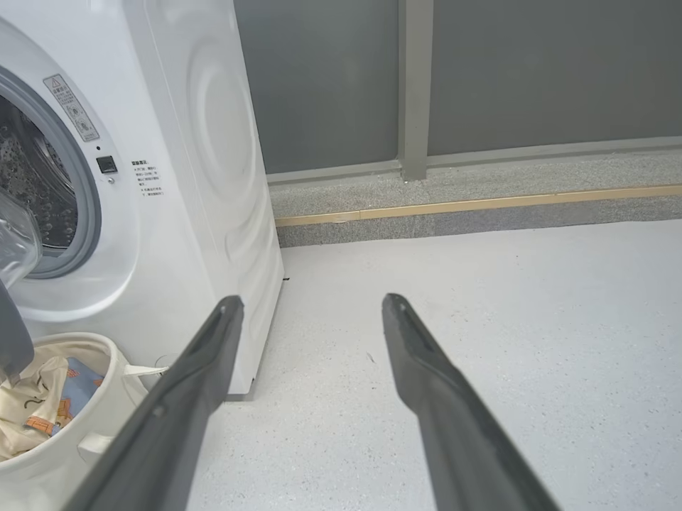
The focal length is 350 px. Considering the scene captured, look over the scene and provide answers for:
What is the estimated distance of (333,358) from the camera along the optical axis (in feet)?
2.526

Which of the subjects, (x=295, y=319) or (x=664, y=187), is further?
(x=664, y=187)

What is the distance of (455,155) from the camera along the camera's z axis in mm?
1386

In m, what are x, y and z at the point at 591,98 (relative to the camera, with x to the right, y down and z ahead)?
(0.897, -0.565, 1.298)

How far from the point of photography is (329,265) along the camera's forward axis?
1112 mm

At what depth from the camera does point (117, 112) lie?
40.1 cm

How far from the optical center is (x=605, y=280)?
924mm

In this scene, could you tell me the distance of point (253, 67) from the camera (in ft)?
3.920

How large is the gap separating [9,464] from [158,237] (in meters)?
0.326

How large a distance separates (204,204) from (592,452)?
2.345 feet

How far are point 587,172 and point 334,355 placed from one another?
111.3 cm

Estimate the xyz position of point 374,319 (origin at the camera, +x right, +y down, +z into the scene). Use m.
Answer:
(0.081, 0.160, 0.871)

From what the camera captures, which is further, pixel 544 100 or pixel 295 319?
pixel 544 100

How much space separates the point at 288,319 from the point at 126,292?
0.426 m

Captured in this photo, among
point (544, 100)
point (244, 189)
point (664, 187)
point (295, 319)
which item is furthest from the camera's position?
point (544, 100)

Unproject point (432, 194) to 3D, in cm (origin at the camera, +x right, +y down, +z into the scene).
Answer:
(30.9, -20.4, 121.8)

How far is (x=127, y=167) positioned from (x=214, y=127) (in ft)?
0.617

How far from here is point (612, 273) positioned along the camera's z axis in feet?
3.108

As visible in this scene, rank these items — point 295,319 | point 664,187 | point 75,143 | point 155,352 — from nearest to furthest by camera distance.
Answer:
1. point 75,143
2. point 155,352
3. point 295,319
4. point 664,187

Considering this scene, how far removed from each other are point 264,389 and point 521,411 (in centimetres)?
47.8

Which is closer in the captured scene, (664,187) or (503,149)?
(664,187)

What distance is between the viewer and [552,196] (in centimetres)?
115.0

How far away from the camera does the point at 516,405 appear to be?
644 mm
